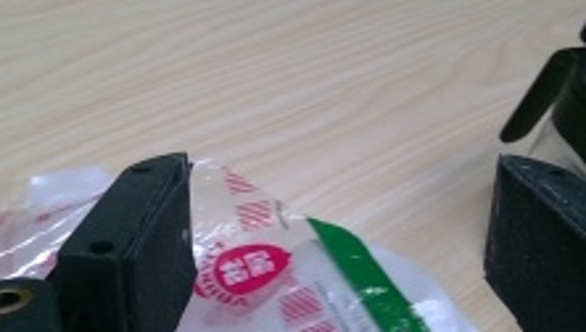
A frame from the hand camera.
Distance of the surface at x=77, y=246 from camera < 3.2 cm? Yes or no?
No

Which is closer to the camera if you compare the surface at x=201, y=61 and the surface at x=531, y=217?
surface at x=531, y=217

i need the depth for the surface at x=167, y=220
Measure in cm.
8.6

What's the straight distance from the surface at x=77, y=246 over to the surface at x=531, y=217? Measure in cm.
6.1

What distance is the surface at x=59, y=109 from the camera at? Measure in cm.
26.4

